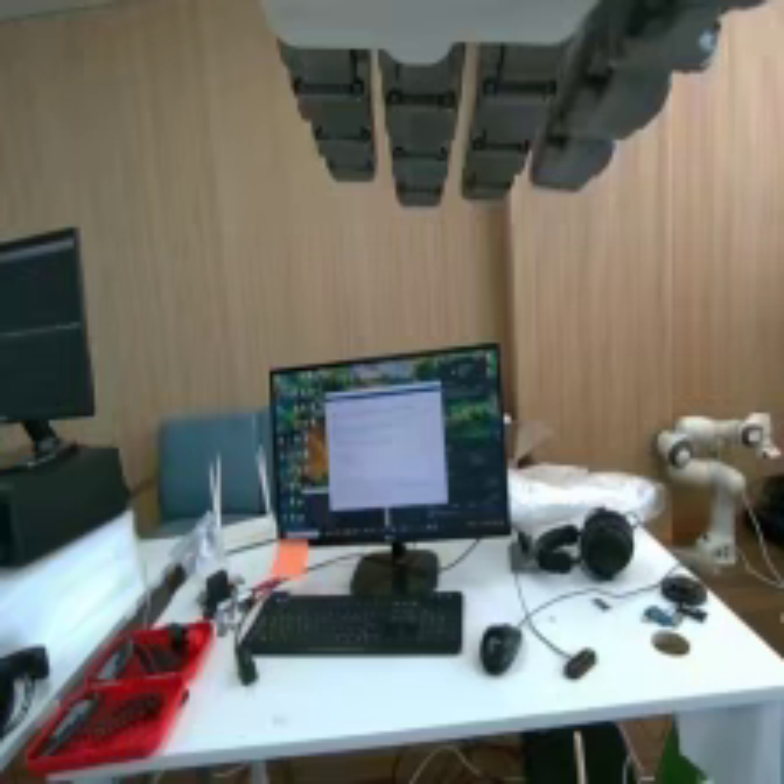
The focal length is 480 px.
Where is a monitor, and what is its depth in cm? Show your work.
Location: (390, 446)
Opposite edges: (279, 480), (502, 463)
Size in pixels = √((502 - 279)² + (480 - 463)²) = 224 px
True size ≈ 52.4 cm
Depth = focal length · true size / size in pixels = 480 · 52.4 / 224 = 112.3 cm
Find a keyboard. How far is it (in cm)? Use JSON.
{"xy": [358, 621], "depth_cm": 98.2}
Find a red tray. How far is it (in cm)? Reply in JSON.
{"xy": [120, 719], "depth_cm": 81.1}
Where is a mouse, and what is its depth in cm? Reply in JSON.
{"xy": [502, 649], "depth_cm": 83.2}
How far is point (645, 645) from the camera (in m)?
0.84
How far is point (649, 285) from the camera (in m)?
2.51
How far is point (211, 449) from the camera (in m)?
2.72
